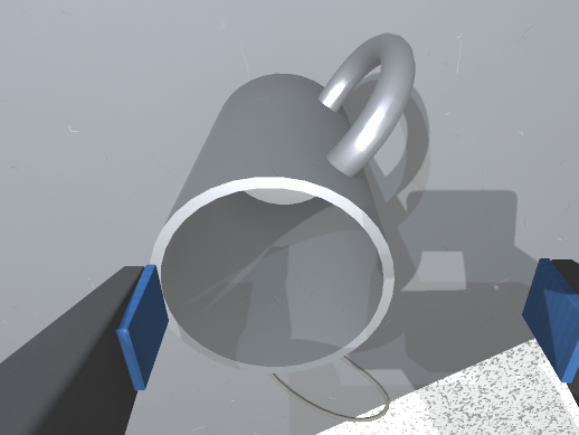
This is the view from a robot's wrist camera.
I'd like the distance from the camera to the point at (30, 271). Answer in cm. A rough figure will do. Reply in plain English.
Seen from the camera, the point at (30, 271) lies at a depth of 27 centimetres.
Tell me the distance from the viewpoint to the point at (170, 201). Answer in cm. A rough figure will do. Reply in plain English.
In this image, the depth of the point at (170, 201) is roughly 25 centimetres.
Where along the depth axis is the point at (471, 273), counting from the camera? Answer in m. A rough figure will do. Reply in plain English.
In camera coordinates, the point at (471, 273) has a depth of 0.27 metres.
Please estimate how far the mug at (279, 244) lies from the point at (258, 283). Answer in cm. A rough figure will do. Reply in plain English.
The distance of the mug at (279, 244) from the point at (258, 283) is about 3 centimetres.
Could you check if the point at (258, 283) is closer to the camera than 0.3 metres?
yep
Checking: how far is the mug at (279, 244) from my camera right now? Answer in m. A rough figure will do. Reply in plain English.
The mug at (279, 244) lies at roughly 0.21 metres from the camera.
